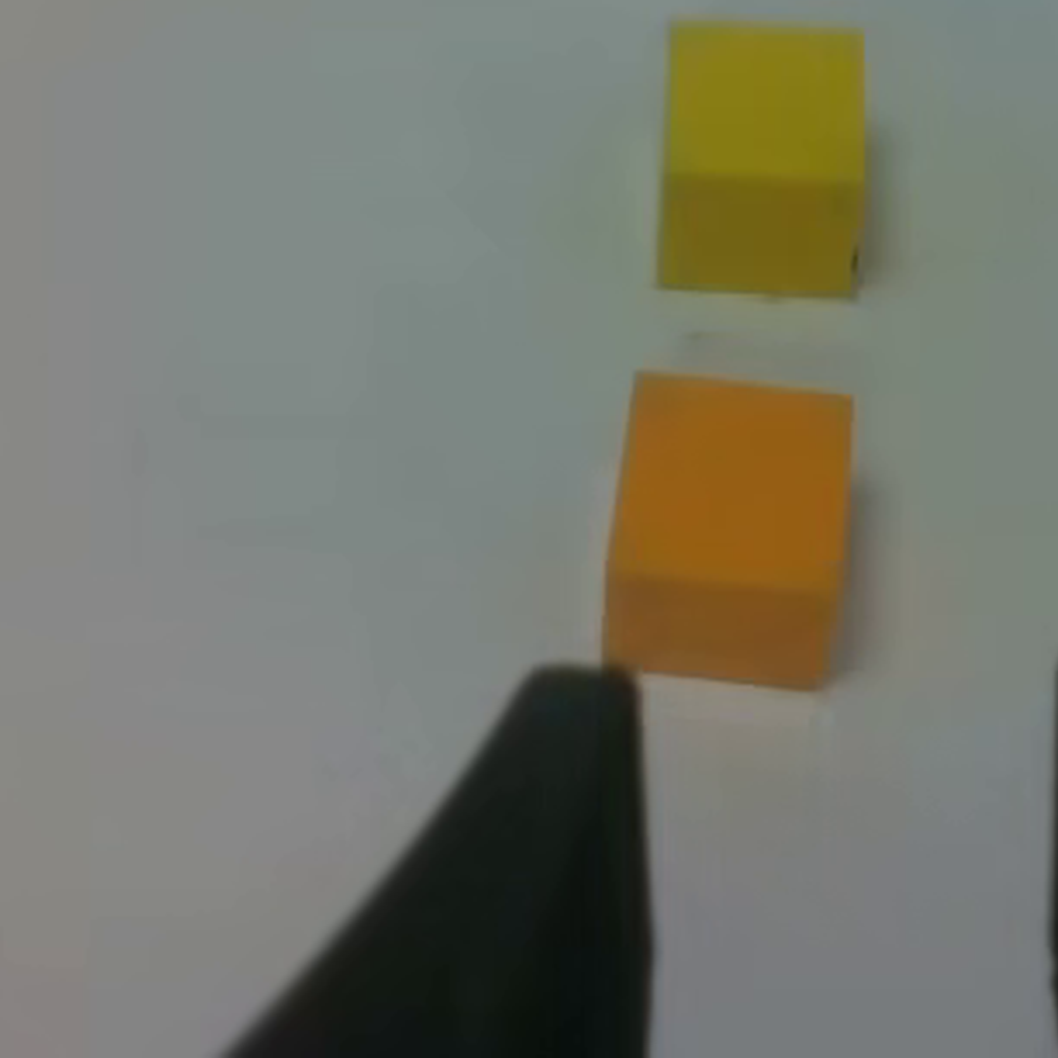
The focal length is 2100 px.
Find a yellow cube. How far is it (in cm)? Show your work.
Location: (762, 157)
Endpoints: (759, 291), (772, 25)
Apparent size = √((772 - 759)² + (291 - 25)²) = 266 px
Real size ≈ 5.5 cm
Depth = focal length × real size / apparent size = 2100 × 5.5 / 266 = 43.4 cm
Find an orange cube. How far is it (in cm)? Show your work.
Location: (727, 527)
Endpoints: (715, 679), (744, 386)
Apparent size = √((744 - 715)² + (679 - 386)²) = 294 px
Real size ≈ 5.4 cm
Depth = focal length × real size / apparent size = 2100 × 5.4 / 294 = 38.6 cm
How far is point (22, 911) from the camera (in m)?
0.354
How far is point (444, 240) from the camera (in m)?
0.447
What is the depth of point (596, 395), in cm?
42.6
